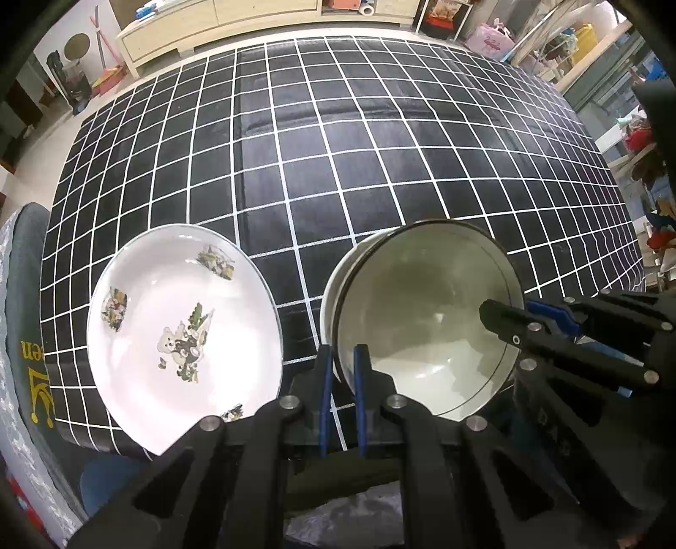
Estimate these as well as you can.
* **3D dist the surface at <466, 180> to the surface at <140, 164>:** 37.2 centimeters
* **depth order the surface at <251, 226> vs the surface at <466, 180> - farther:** The surface at <466, 180>
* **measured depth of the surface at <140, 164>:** 20.6 centimeters
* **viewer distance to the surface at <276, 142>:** 22.7 centimeters
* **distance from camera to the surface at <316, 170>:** 22.5 centimeters
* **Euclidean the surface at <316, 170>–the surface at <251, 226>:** 8.0 centimeters
